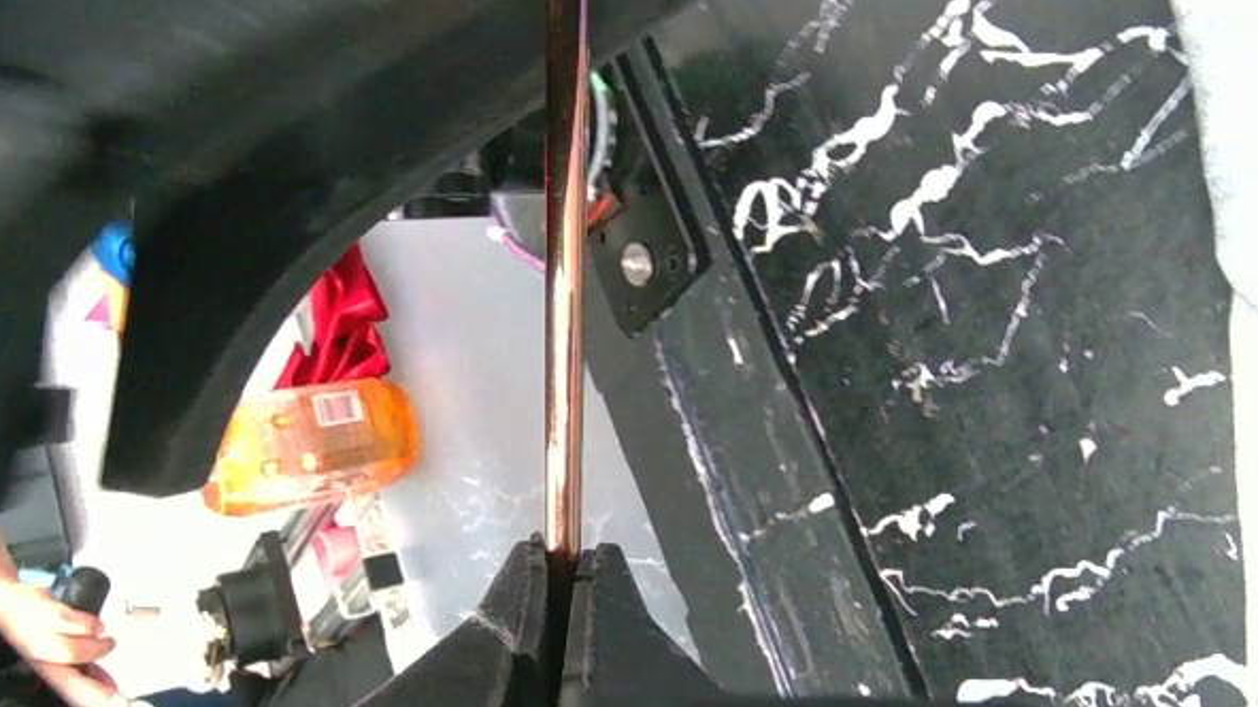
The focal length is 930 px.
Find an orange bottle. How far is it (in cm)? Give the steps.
Position in the image: (322, 439)
Edge pixels: (299, 389), (317, 503)
Apparent size = √((317 - 299)² + (503 - 389)²) = 115 px
Actual size ≈ 8.3 cm
Distance from the camera = focal length · actual size / apparent size = 930 · 8.3 / 115 = 67.1 cm
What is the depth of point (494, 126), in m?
0.137
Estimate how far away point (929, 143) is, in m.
0.303
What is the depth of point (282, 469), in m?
0.649
